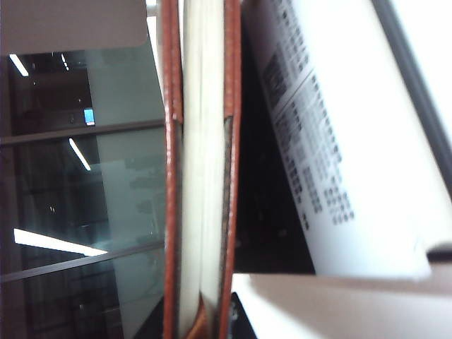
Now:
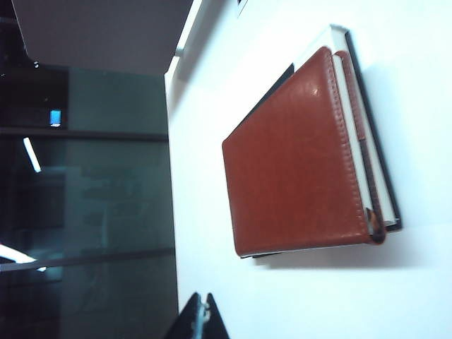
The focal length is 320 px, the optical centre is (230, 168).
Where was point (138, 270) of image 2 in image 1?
hidden
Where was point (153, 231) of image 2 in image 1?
hidden
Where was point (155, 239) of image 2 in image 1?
hidden
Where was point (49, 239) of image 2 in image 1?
[108, 232]
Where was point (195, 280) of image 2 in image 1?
hidden
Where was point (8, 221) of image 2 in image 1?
[69, 220]
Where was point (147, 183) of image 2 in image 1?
hidden
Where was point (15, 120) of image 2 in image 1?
[56, 124]
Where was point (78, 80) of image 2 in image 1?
[106, 73]
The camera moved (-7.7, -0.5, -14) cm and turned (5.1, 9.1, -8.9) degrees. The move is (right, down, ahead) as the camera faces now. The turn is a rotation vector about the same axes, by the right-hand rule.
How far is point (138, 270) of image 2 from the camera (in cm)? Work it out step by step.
Match in image 1: hidden, so can't triangulate
Estimated depth ≈ 283.3 cm
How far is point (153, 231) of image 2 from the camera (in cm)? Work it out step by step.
Match in image 1: hidden, so can't triangulate
Estimated depth ≈ 296.7 cm
